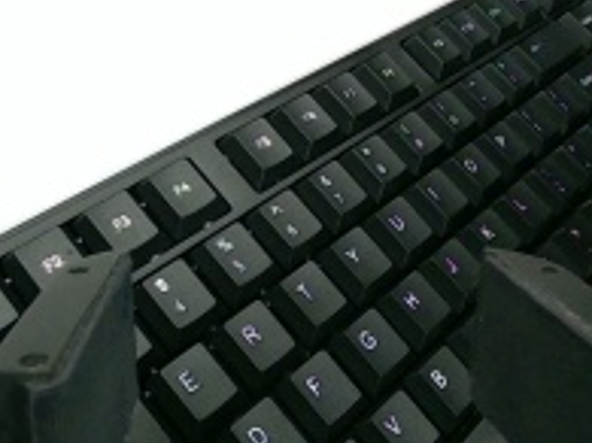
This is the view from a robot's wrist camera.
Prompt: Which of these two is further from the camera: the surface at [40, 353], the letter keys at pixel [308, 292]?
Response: The letter keys at pixel [308, 292]

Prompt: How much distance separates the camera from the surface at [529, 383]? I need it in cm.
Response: 9 cm

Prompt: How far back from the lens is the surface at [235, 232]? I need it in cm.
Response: 16 cm

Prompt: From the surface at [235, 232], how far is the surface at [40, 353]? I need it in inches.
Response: 4 in

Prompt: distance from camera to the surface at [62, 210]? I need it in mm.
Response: 153 mm

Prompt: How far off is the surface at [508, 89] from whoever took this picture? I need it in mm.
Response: 234 mm

